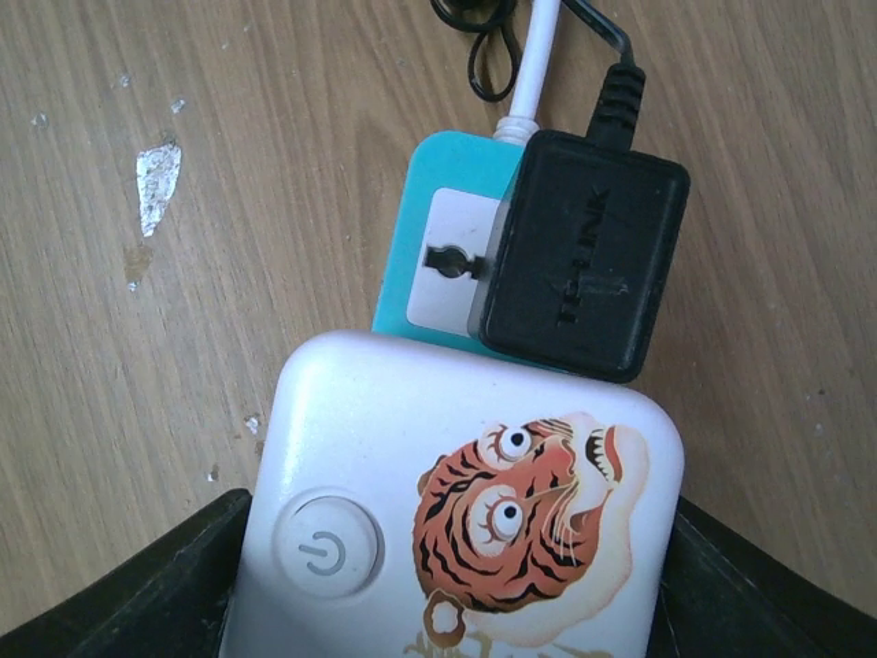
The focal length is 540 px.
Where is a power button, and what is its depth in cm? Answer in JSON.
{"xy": [326, 544], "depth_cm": 7.3}
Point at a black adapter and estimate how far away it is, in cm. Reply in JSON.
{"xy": [589, 218], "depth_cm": 8.1}
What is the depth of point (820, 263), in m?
0.158
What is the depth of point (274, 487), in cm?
7.5
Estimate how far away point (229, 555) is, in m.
0.079
